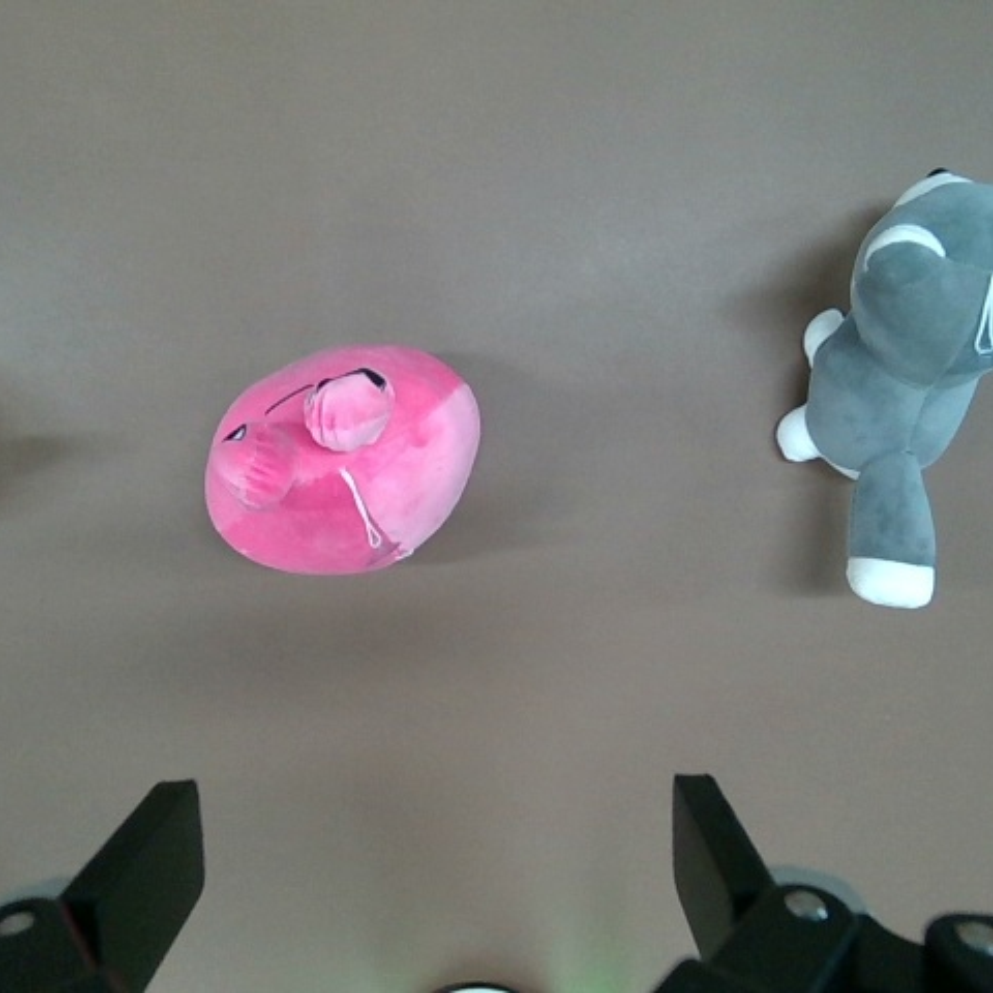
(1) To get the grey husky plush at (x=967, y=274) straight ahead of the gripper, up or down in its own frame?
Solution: Up
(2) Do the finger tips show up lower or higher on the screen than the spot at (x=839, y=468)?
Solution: Lower
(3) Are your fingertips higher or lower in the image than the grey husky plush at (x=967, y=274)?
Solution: Lower
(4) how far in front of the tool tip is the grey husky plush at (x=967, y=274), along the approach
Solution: 29cm
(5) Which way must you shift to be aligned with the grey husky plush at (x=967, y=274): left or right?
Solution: Right
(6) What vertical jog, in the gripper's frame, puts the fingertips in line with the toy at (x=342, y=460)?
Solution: Up 5cm
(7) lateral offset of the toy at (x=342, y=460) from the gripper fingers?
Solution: Left 7cm
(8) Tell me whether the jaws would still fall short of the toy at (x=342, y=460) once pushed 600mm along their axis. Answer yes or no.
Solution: No
